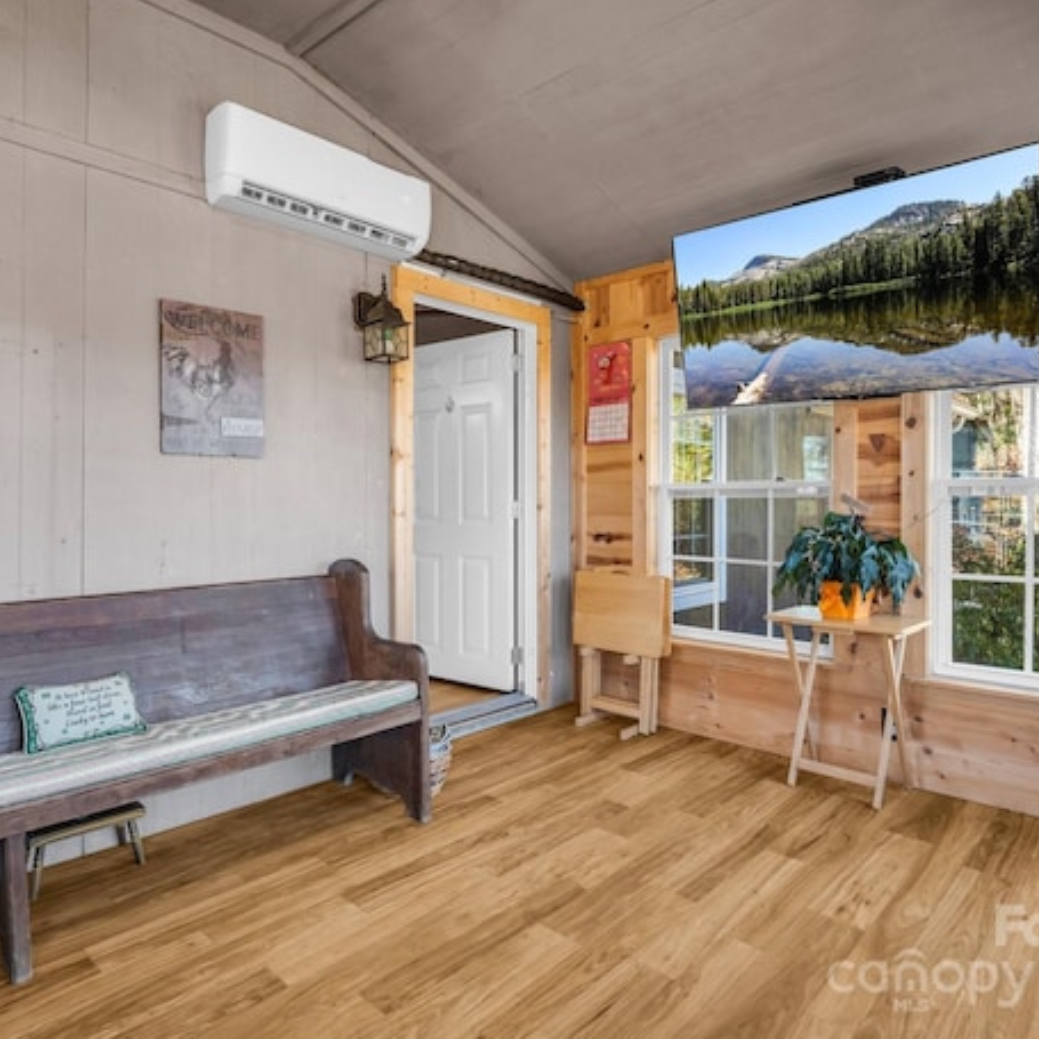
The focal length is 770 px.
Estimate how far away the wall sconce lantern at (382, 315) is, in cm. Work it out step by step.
Endpoints: (382, 277), (403, 361)
Actual span: about 36.7 cm
Span in the image = sqrt((403 - 382)^2 + (361 - 277)^2) = 87 px
Distance from the camera = focal length * actual span / span in the image = 770 * 36.7 / 87 = 324.8 cm
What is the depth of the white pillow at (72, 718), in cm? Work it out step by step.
Endpoints: (19, 722), (137, 702)
Actual span: about 36.5 cm
Span in the image = sqrt((137 - 19)^2 + (722 - 702)^2) = 120 px
Distance from the camera = focal length * actual span / span in the image = 770 * 36.5 / 120 = 234.2 cm
